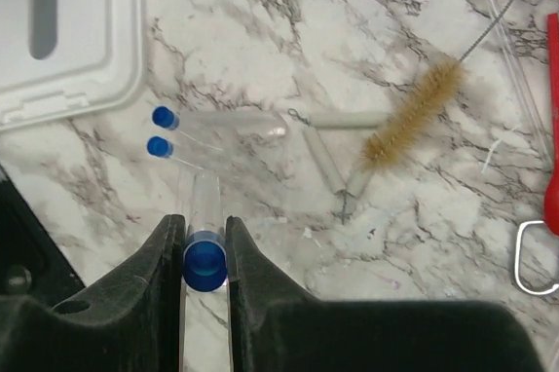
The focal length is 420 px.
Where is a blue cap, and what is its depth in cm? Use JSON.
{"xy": [203, 266], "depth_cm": 12.3}
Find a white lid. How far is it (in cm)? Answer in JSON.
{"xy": [80, 30], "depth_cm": 40.6}
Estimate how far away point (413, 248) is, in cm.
29.0
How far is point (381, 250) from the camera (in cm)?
29.7
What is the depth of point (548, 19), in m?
0.277
